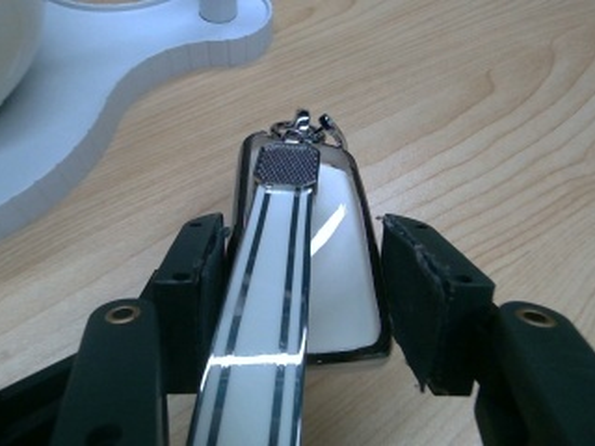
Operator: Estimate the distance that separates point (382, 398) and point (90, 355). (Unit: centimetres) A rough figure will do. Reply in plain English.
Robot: approx 10 cm
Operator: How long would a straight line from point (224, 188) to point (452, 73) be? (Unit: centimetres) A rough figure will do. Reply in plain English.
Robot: 14 cm
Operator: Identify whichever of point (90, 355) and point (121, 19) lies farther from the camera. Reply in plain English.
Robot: Point (121, 19) is further.
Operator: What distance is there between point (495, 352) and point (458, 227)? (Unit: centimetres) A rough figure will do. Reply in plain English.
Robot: About 11 cm, straight-line.
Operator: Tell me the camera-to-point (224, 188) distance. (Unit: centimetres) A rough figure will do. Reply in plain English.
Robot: Approximately 17 cm.
